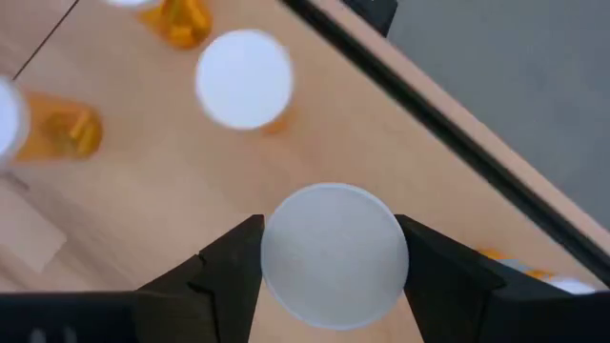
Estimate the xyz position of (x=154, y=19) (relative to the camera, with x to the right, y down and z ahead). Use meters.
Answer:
(-0.085, -0.088, 0.177)

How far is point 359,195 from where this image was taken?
0.295 ft

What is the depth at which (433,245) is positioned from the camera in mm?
81

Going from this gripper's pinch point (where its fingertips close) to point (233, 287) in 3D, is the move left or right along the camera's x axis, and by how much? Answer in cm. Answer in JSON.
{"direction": "left", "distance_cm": 2.6}

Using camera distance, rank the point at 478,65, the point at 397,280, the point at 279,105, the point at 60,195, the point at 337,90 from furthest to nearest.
1. the point at 478,65
2. the point at 60,195
3. the point at 337,90
4. the point at 279,105
5. the point at 397,280

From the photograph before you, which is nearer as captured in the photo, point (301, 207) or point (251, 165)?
point (301, 207)

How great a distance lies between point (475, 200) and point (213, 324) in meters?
0.203

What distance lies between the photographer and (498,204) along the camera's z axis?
211 millimetres

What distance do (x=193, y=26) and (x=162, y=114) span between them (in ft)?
0.202

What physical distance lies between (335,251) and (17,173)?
30.0 cm

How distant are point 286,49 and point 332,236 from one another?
157 millimetres

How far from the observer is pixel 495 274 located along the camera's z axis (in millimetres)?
65

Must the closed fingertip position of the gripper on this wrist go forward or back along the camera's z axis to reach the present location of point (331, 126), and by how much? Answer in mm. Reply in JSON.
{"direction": "forward", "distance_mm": 101}

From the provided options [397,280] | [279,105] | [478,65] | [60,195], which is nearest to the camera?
[397,280]

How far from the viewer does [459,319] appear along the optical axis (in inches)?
2.71

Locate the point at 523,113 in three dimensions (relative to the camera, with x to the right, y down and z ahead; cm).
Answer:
(61.1, -16.4, 84.9)

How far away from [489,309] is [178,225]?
19.7 cm

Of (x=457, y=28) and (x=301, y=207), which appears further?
(x=457, y=28)

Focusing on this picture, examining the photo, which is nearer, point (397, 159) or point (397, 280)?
point (397, 280)

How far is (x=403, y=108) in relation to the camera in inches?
8.30

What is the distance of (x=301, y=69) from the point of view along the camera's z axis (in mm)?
209

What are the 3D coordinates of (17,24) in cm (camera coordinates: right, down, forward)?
(-23.3, -12.2, 25.4)

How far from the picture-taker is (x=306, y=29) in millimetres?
208

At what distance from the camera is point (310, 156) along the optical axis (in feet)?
0.693

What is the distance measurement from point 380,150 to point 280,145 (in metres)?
0.068

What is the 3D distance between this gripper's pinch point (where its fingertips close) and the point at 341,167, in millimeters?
106

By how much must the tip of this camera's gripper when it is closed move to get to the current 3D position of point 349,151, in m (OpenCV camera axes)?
(0.021, -0.033, 0.102)
